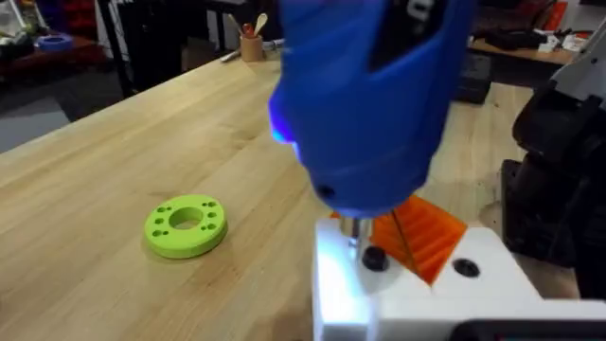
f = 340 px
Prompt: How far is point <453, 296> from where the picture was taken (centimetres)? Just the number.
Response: 8.2

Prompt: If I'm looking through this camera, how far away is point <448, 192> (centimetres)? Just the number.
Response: 45.5

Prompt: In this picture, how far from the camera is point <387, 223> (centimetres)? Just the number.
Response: 12.1

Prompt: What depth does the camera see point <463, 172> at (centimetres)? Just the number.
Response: 49.3

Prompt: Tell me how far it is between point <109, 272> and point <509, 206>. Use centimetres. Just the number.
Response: 44.7

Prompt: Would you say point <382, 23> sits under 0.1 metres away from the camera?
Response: yes

